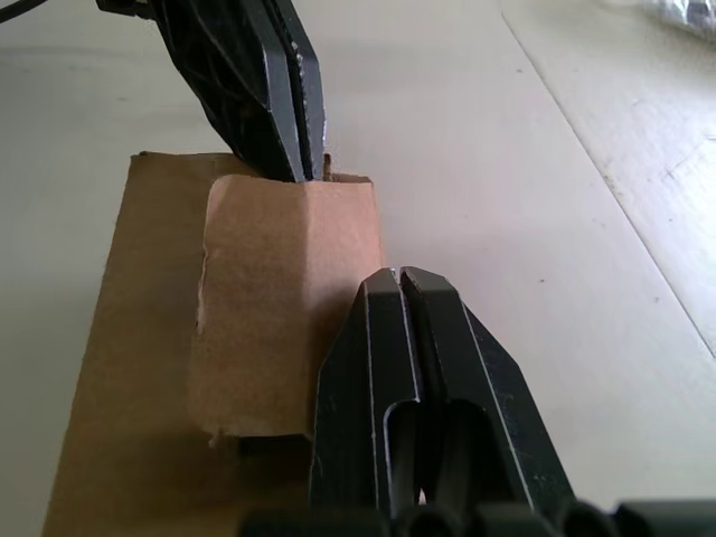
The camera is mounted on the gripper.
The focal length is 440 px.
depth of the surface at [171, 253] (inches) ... 4.0
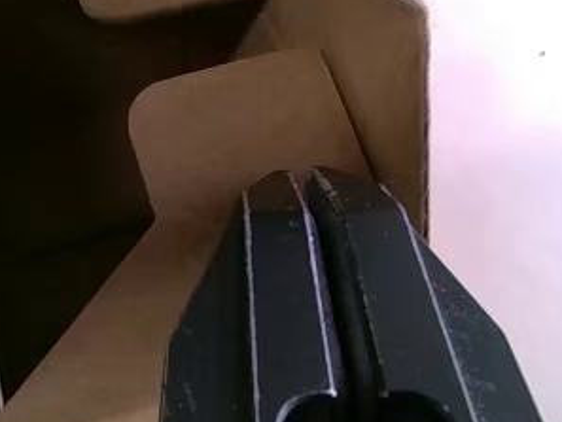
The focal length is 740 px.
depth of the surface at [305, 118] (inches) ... 4.4
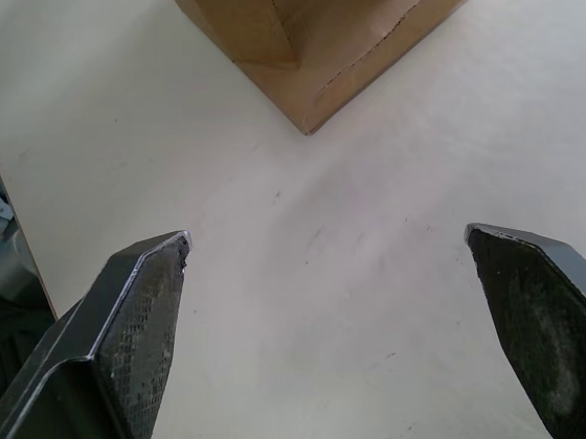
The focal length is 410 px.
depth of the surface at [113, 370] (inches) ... 2.4
